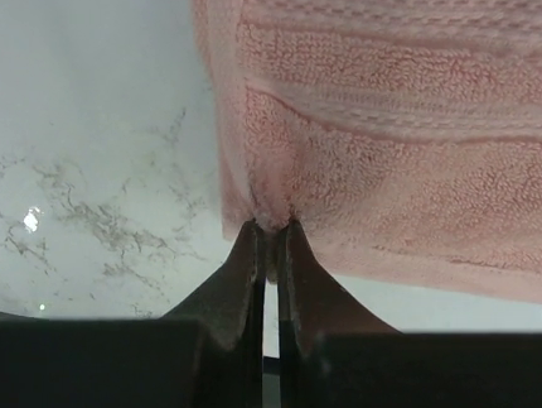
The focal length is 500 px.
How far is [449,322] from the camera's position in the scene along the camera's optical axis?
0.603 ft

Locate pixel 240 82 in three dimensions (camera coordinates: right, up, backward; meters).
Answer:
(-0.007, 0.029, -0.118)

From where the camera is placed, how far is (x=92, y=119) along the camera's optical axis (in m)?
0.142

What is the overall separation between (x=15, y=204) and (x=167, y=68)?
90 mm

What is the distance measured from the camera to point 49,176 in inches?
6.43

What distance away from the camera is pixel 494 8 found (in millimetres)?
98

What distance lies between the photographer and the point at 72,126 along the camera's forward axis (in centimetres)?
14.6

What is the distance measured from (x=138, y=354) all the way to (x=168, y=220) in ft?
0.454

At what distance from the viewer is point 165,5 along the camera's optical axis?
0.113 m

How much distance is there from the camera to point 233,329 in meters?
0.075

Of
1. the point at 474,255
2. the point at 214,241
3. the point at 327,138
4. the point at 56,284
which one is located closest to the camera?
the point at 327,138

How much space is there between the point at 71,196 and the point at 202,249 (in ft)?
0.158

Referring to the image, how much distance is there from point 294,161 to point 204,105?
28 mm

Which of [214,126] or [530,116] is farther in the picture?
[214,126]

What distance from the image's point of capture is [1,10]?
0.121 meters

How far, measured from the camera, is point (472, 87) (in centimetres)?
11.2

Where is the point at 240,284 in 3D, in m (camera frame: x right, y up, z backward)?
(-0.006, -0.015, -0.096)

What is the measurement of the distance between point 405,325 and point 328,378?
6.57 inches

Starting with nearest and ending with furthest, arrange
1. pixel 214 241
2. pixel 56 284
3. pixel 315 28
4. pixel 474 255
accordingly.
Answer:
pixel 315 28
pixel 474 255
pixel 214 241
pixel 56 284

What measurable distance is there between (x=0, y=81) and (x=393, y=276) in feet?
0.442

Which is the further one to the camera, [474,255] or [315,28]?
[474,255]

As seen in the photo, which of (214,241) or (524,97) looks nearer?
(524,97)

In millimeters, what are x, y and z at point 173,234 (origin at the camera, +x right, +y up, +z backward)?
(-34, -10, -174)
